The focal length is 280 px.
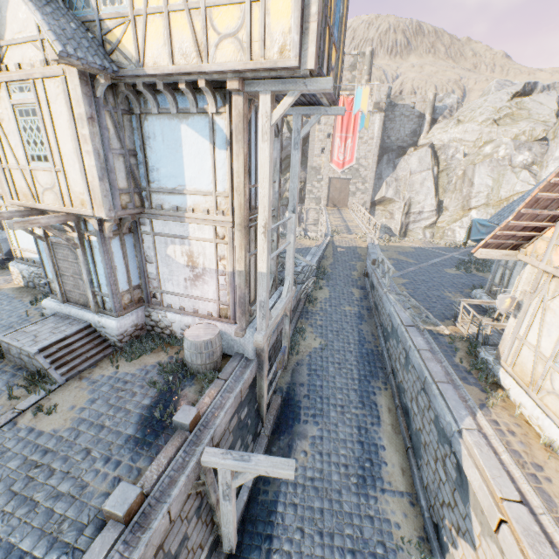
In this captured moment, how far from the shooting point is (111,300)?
26.4ft

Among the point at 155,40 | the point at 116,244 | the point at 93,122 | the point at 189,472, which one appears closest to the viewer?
the point at 189,472

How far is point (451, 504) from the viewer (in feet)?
20.8

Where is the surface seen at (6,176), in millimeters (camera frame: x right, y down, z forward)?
(-7484, -2814, 7664)

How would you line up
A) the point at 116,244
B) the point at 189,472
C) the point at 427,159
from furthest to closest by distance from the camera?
the point at 427,159, the point at 116,244, the point at 189,472

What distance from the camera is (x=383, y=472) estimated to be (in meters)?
8.33

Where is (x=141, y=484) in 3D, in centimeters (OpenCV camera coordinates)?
(-238, 353, 481)

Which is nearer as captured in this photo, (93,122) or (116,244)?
(93,122)

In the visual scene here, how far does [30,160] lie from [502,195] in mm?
37015

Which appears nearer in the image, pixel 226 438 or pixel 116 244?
pixel 226 438

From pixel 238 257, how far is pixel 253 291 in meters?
2.28

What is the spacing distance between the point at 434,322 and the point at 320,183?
3208cm

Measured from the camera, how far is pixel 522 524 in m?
4.49

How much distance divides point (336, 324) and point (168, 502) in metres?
10.5

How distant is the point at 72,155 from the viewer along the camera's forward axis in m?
6.49

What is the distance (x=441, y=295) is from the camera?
13023mm

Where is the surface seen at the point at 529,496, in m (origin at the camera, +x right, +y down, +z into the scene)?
(4.46, 3.86, 4.98)

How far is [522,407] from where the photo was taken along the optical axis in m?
6.75

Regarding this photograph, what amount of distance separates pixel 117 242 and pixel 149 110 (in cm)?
350

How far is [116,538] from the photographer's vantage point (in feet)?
13.5

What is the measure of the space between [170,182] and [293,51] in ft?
13.4

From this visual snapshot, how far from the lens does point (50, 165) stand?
689cm

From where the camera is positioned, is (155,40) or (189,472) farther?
(155,40)
